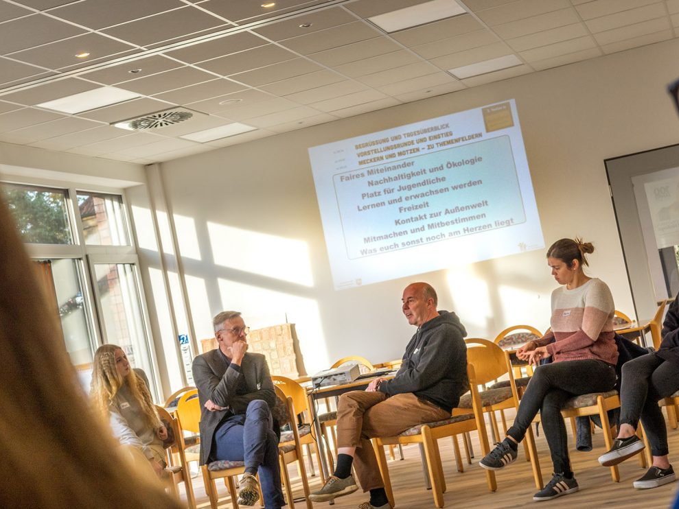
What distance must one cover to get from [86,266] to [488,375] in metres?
5.12

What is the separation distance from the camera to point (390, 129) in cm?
927

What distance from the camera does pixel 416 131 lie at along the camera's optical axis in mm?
9189

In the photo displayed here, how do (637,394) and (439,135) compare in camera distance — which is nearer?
(637,394)

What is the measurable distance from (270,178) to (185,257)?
148 cm

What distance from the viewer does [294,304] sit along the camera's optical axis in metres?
9.65

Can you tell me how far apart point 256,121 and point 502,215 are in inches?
113

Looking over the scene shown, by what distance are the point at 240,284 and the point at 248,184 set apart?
1210 mm

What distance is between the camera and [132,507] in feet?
1.37

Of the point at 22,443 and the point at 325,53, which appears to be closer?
the point at 22,443

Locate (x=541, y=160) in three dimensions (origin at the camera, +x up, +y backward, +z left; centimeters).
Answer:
(103, -887, -220)

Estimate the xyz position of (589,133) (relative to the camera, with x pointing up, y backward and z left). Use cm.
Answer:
(130, -873, -269)

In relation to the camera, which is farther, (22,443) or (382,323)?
(382,323)

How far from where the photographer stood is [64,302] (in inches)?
344

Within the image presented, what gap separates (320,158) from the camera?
31.1ft

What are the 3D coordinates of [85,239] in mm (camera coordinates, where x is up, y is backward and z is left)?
(166, -9246, 2860)

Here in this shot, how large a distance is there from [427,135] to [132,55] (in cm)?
403

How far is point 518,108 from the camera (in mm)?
8889

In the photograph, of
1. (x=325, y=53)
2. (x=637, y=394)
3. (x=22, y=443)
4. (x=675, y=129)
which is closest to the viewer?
(x=22, y=443)

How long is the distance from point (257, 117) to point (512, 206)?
2921 millimetres

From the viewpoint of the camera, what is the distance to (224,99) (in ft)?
25.2

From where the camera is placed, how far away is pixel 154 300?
33.0 feet

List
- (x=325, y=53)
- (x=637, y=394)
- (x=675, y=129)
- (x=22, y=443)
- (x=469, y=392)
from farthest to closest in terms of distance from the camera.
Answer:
(x=675, y=129), (x=325, y=53), (x=469, y=392), (x=637, y=394), (x=22, y=443)
